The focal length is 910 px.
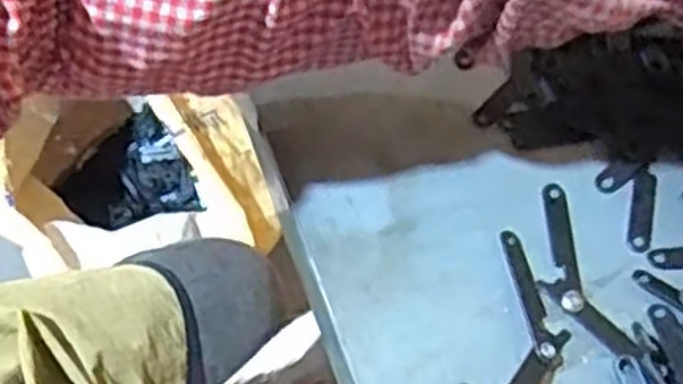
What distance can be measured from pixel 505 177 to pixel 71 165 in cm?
96.2

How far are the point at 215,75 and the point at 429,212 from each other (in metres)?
0.104

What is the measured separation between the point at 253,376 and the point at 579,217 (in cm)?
31.5

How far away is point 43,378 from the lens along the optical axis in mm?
549

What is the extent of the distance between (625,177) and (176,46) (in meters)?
0.187

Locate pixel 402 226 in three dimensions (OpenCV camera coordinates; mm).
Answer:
(23, 13, 344)

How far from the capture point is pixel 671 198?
0.359 metres

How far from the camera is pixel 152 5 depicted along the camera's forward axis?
254 millimetres

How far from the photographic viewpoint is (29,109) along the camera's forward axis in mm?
1083

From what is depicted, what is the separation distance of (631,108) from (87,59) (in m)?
0.209

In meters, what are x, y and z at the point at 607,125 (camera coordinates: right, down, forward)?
(0.103, -0.026, 0.365)

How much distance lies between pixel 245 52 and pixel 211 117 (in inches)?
34.00

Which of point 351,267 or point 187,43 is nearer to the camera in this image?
point 187,43

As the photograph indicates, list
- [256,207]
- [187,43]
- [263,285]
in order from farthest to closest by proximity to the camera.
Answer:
1. [256,207]
2. [263,285]
3. [187,43]

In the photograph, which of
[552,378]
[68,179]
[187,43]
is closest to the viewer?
[187,43]

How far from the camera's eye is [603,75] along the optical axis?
1.211 feet

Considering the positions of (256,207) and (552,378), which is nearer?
(552,378)

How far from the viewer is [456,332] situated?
324 mm

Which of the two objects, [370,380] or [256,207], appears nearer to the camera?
[370,380]

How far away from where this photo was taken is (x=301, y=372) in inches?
24.66

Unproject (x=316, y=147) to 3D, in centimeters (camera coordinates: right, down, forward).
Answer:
(-1.0, -1.7, 36.2)

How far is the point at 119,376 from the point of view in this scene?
554 mm

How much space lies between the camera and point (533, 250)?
343 millimetres
